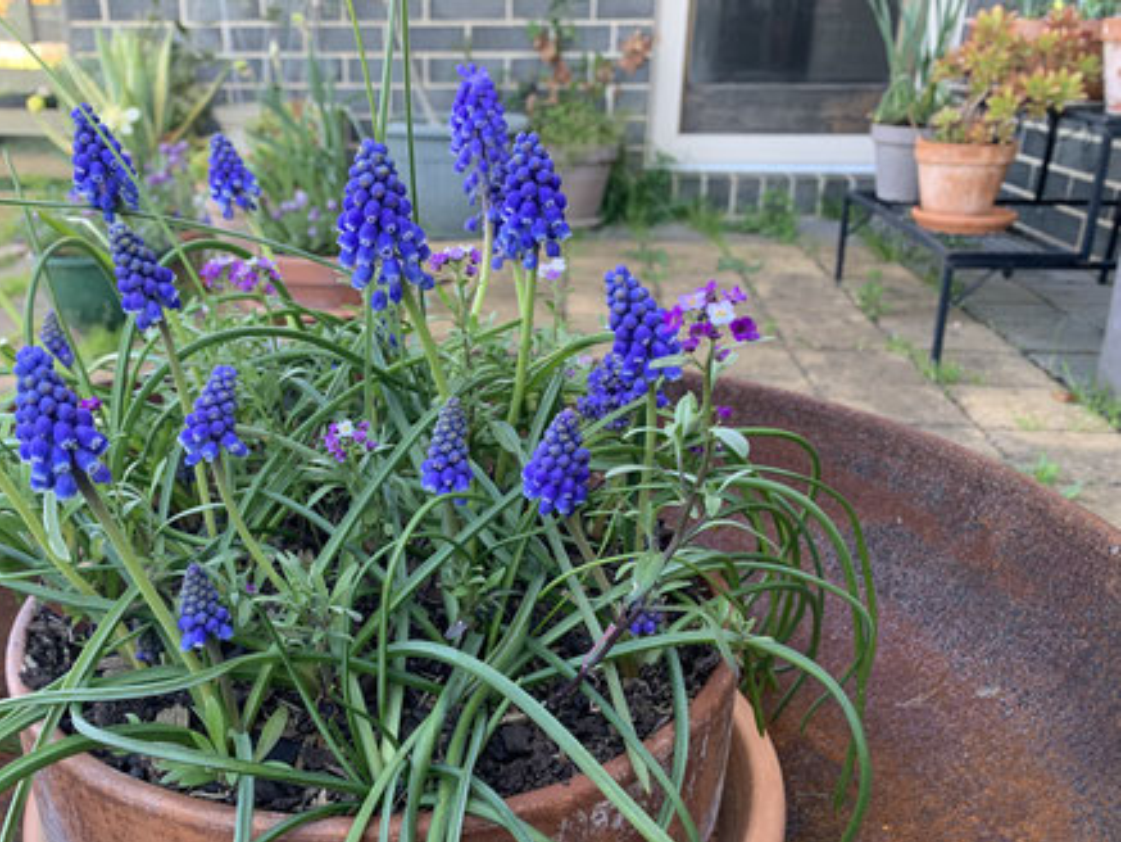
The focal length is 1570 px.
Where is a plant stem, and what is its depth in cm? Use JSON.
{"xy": [185, 412], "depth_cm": 58.0}
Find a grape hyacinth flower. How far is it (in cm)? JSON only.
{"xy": [380, 229], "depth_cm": 54.9}
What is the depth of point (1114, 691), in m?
0.604
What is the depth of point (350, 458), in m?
0.617
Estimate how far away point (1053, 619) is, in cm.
64.0
